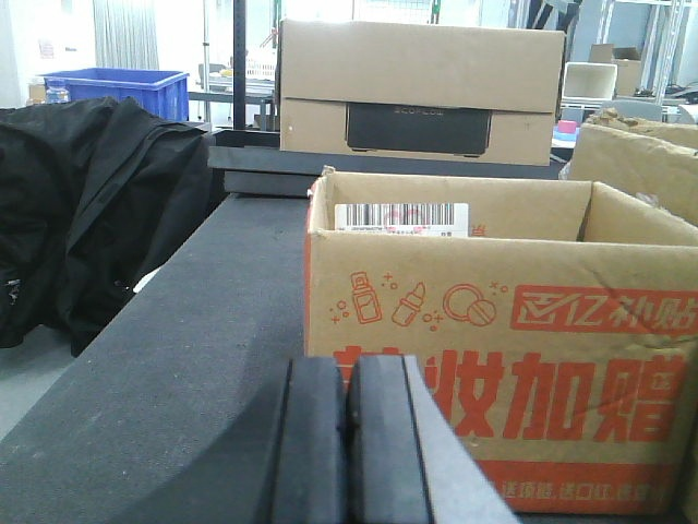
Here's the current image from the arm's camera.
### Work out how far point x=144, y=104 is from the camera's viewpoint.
about 149.2 cm

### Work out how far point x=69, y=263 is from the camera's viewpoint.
about 108.1 cm

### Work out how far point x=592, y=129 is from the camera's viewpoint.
about 44.9 cm

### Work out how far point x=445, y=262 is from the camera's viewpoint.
about 26.7 cm

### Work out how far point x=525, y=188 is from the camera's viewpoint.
about 41.4 cm

